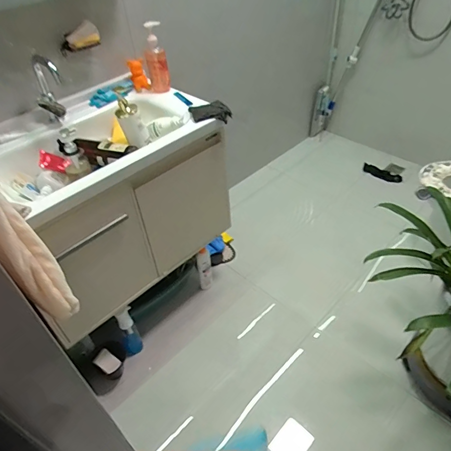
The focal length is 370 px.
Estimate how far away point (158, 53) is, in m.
1.316
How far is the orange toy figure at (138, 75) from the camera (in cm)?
143.3
